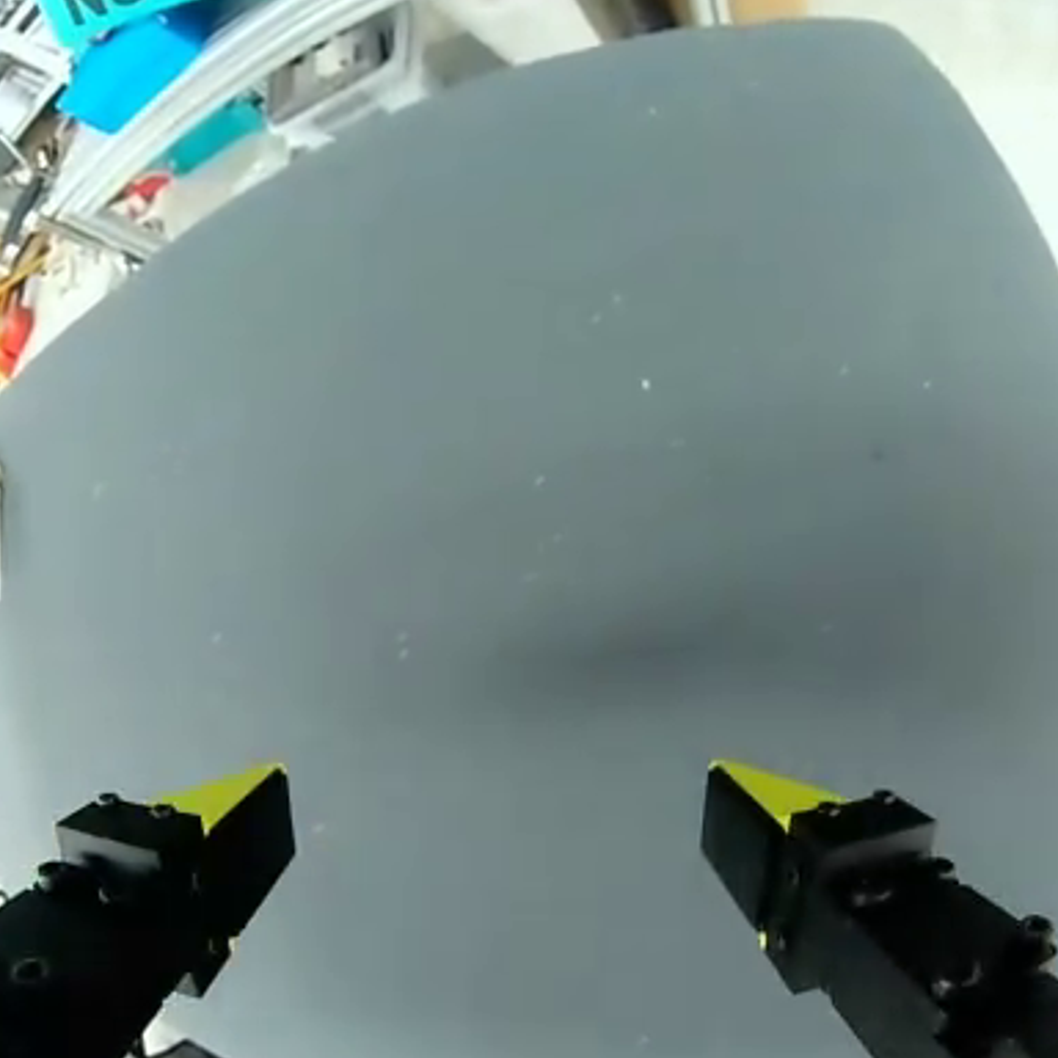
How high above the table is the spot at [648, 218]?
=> 0.0 inches
